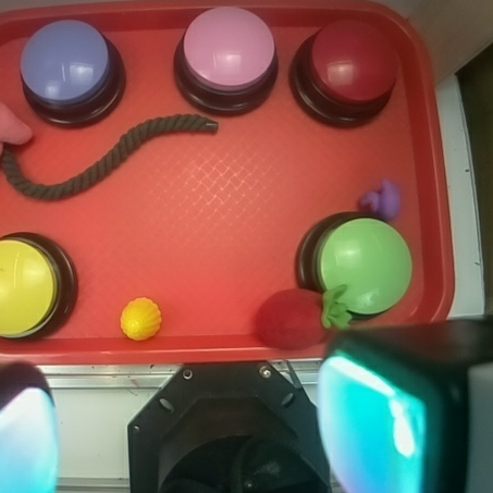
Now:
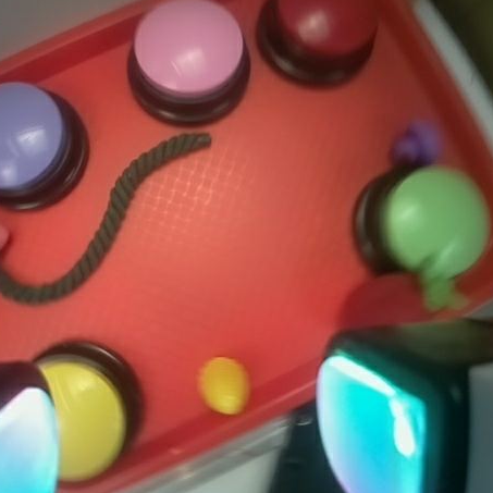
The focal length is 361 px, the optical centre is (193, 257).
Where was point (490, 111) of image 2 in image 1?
[471, 205]
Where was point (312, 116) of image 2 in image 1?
[307, 145]
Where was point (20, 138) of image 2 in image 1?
[72, 68]
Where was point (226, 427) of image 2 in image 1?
[127, 352]
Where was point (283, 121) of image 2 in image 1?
[282, 138]
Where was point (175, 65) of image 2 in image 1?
[215, 60]
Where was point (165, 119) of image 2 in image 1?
[189, 98]
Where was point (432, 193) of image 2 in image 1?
[370, 239]
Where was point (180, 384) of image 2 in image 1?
[108, 306]
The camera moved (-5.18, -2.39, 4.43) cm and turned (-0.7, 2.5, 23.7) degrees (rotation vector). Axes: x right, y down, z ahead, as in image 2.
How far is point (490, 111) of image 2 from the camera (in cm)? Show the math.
In image 1: (471, 205)
Lens distortion: too large to triangulate
Estimated depth ~ 28.4 cm
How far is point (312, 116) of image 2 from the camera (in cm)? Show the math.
In image 1: (307, 145)
Lens distortion: small
Without the rotation = (307, 145) rotated by (0.7, -2.5, -23.7) degrees = (236, 108)
Disparity in x = 236 - 312 = -76 px
Pixels from centre = 236 - 193 = 43 px
Depth = (focal length * move right - pixels from centre * move ahead) / disparity = (361 * (-5.18) - 43 * 4.43) / (-76) = (-1869.98 - 190.49) / (-76) = -2060.47 / (-76) = 27.1 cm
